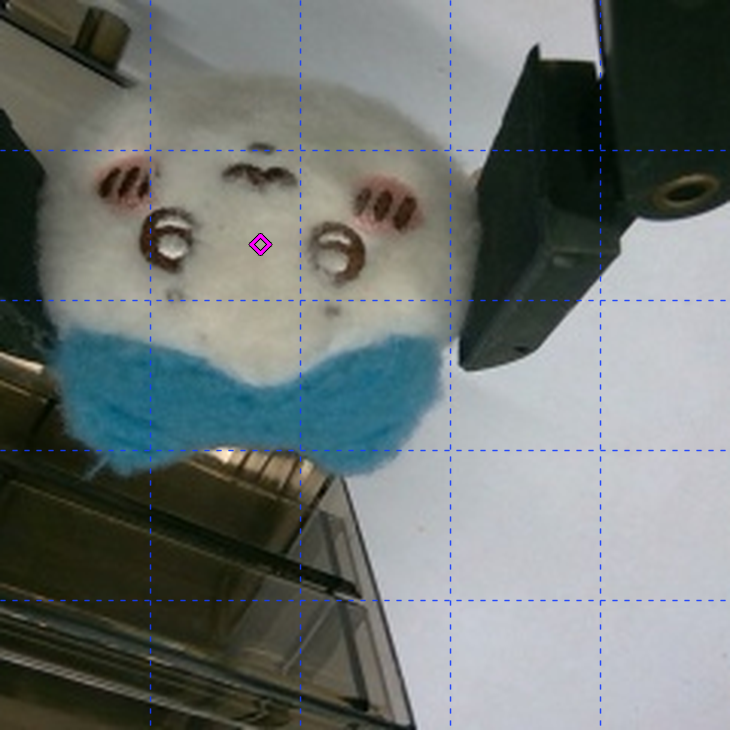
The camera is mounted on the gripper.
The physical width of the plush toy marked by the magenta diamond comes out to 4.9 centimetres.
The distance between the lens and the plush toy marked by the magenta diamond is 6.6 centimetres.
